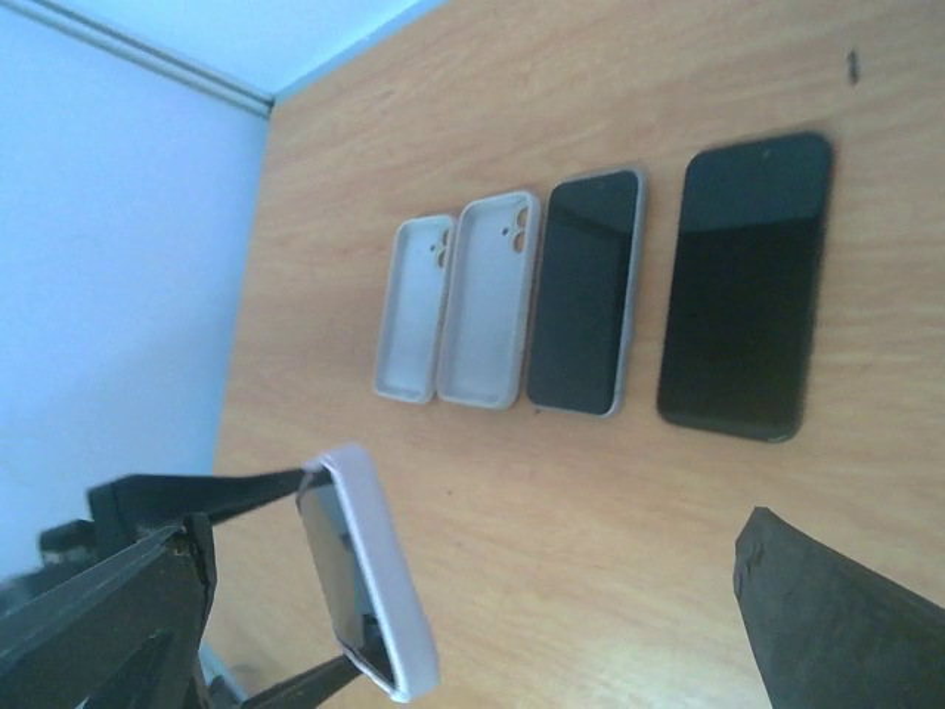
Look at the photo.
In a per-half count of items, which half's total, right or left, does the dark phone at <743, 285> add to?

Right.

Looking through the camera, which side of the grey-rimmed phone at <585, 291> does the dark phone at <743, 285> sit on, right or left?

Right.

